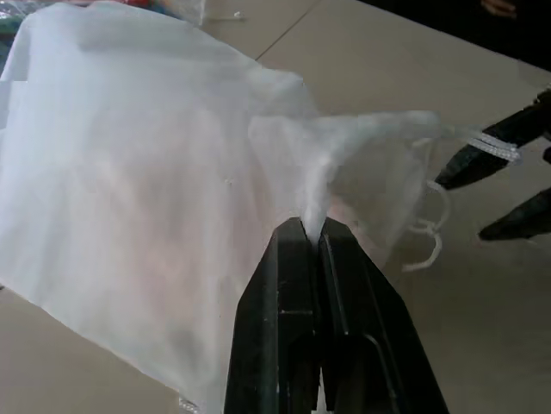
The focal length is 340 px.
From the camera's viewpoint, the closer of the point at (319, 269) and the point at (119, 197) is the point at (319, 269).
From where the picture was taken, the point at (21, 273) is about 17.0 centimetres away.
The segment joining the point at (325, 191) and the point at (319, 269) has a length of 2.2 centimetres.
